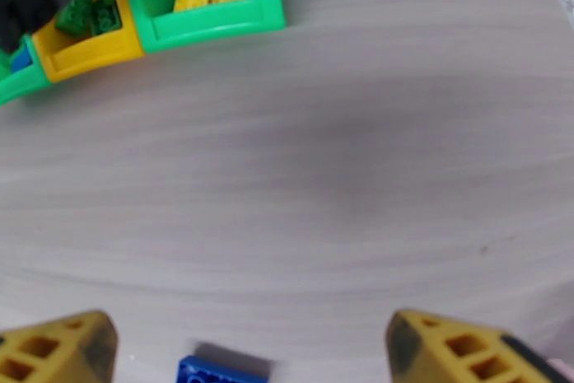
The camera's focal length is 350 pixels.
Input: Suppose someone pokes the yellow container at 67,56 so it slides right in the picture; does it go toward the centre or away from the centre of the frame?
Output: Toward the centre.
Input: Turn this photo upside down. Is the gripper then to the right or left of the green lego at 105,21?
Output: Left.
Input: With pixel columns counted from the left edge, is the centre column minus the yellow container at 67,56's column positive or negative?
Output: Positive.
